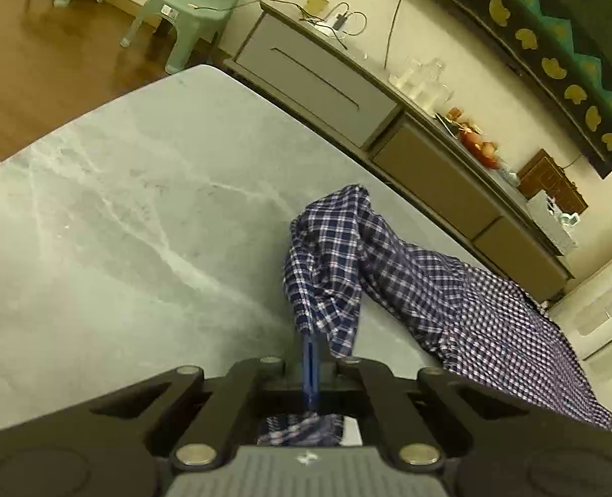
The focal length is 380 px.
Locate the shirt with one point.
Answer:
(507, 332)

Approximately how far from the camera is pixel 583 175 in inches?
60.44

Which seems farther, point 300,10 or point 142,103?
point 300,10

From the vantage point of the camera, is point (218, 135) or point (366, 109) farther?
point (366, 109)

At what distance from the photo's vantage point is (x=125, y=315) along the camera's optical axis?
193 millimetres

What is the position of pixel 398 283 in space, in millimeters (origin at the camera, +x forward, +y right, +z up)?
(326, 82, -31)

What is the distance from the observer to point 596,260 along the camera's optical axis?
1.757 metres

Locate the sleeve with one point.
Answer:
(331, 268)

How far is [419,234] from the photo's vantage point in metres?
0.500

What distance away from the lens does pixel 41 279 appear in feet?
0.558

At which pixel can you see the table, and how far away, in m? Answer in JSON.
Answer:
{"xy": [105, 242], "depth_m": 0.213}

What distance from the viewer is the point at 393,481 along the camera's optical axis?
55mm

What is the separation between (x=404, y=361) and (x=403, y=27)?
1.551 m

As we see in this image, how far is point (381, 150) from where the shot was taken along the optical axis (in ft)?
4.512

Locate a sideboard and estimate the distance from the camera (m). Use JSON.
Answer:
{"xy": [356, 106], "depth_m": 1.326}

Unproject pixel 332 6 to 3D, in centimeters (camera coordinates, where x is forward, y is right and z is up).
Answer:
(138.5, 11.1, 104.9)

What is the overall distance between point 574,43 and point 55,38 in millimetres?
2176

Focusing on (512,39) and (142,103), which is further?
(512,39)

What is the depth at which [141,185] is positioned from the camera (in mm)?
263

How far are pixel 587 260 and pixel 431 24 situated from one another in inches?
62.68

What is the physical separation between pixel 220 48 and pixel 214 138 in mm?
1439
